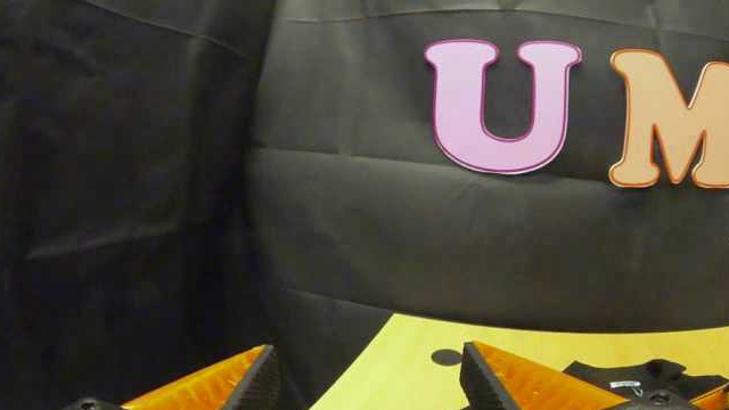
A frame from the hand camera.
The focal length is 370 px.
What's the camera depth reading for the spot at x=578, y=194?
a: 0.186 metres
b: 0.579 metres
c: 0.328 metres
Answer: b
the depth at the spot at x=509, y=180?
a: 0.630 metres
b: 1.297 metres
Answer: a
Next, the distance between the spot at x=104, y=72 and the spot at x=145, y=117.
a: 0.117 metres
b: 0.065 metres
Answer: a
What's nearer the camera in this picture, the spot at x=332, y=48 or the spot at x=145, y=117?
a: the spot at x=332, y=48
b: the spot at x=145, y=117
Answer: b
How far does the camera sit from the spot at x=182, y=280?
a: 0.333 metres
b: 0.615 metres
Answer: b
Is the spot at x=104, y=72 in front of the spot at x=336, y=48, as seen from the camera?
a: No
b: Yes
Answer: b
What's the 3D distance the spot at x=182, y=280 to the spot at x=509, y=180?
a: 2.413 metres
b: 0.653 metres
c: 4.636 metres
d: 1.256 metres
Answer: b
